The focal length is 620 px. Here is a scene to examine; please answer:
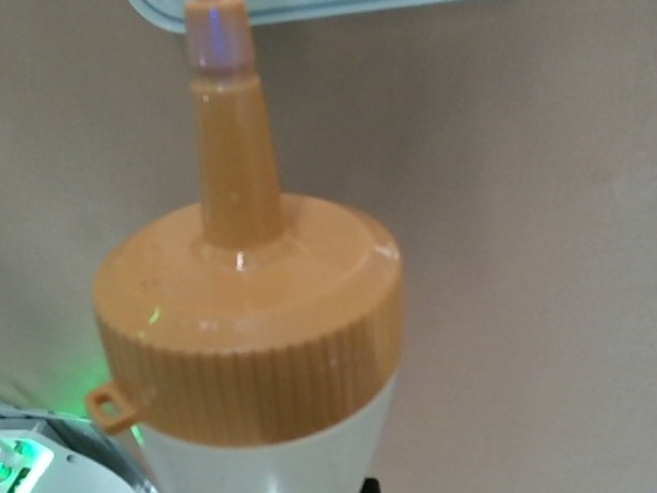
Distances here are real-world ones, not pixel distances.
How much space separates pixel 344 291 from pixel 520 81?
0.182 m

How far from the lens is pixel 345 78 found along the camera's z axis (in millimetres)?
258

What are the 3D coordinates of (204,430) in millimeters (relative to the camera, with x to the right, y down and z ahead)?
(-18, 26, 85)

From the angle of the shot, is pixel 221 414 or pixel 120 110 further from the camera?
pixel 120 110

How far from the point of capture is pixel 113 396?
0.088 meters

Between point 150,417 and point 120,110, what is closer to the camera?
point 150,417

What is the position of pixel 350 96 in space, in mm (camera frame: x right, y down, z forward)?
(9, -63, 263)

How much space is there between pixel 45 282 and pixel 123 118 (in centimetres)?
17.1

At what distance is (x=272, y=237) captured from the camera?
96mm

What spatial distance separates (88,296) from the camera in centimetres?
41.7

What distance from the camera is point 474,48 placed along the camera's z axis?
0.236 metres

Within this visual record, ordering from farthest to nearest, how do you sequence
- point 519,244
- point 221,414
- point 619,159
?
point 519,244
point 619,159
point 221,414

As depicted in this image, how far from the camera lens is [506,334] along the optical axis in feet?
1.102

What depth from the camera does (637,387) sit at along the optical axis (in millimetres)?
338

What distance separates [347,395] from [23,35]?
26.8 cm

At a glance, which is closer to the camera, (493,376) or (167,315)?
(167,315)

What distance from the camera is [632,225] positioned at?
26.9cm

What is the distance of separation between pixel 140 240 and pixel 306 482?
0.046 metres

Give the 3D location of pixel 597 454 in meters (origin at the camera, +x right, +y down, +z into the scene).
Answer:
(0.174, 0.135, 0.389)

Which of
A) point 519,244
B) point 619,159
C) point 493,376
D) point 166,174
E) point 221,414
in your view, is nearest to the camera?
point 221,414

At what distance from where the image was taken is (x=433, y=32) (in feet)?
0.774

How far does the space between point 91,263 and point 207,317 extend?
0.336 metres

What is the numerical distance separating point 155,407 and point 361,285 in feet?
0.112
